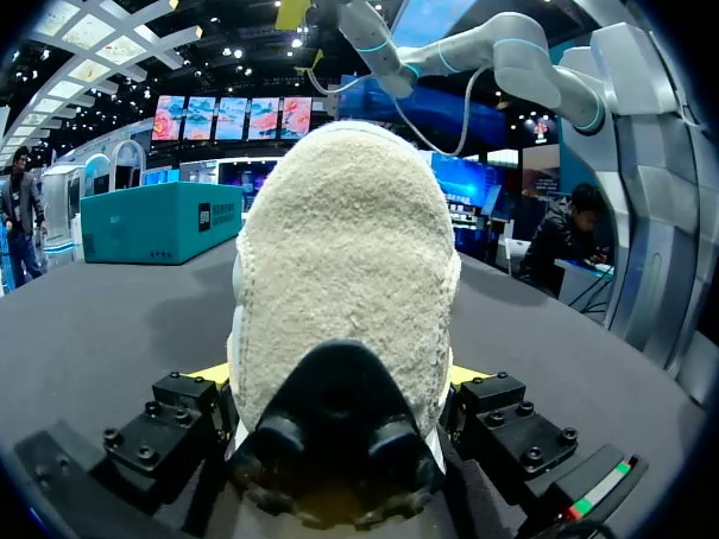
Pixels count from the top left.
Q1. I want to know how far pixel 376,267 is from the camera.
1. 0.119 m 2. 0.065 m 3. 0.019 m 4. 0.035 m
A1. 2. 0.065 m

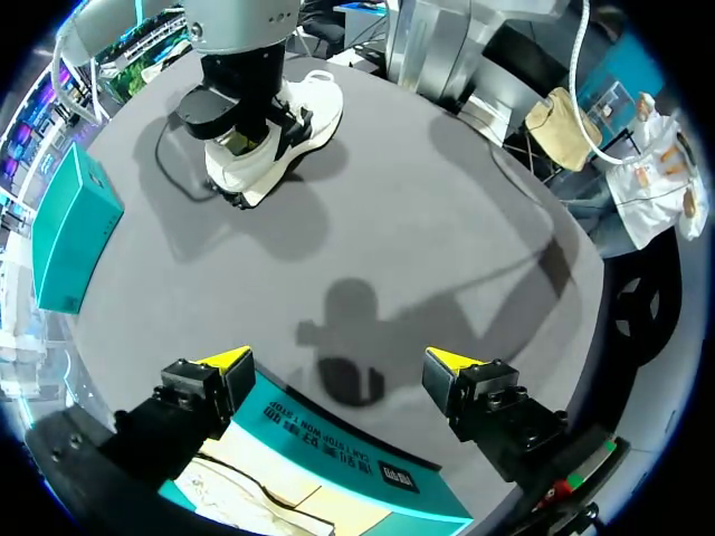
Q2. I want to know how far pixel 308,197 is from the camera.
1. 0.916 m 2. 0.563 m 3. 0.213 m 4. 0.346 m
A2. 4. 0.346 m

